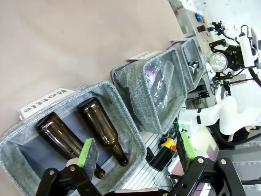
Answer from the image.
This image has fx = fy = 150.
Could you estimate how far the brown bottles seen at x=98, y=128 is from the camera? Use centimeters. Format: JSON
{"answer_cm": 33.3}
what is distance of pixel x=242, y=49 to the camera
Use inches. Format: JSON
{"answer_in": 10.5}
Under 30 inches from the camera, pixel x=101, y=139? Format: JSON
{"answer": true}
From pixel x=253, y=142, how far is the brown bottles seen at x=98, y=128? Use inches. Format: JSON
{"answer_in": 154.7}
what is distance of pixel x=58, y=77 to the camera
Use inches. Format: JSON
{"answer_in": 12.5}
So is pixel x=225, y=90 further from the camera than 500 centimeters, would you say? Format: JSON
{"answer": false}
